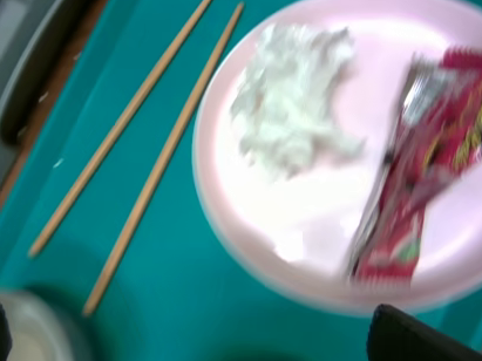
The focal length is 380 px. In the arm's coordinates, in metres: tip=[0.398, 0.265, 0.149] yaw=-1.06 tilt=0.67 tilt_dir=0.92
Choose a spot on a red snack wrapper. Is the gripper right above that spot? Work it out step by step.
Red snack wrapper: at (477, 93)
Where the gripper would land: (260, 282)
Offset right in the picture ≈ 0.111 m
Offset up in the picture ≈ 0.095 m
Picture right, in the arm's axes = (cos(yaw), sin(yaw)) = (cos(-1.06), sin(-1.06)) = (0.489, -0.872)
Picture up, in the arm's axes = (-sin(yaw), cos(yaw)) = (0.872, 0.489)
Move = offset right * picture right + offset up * picture up = 0.111 * (0.489, -0.872) + 0.095 * (0.872, 0.489) = (0.137, -0.050) m
Target = tip + move = (0.398, 0.265) + (0.137, -0.050) = (0.535, 0.215) m
Length of the move = sqrt(0.137^2 + (-0.050)^2) = 0.146 m
Lined up (within 0.02 m)? 0.146 >= 0.02, so no
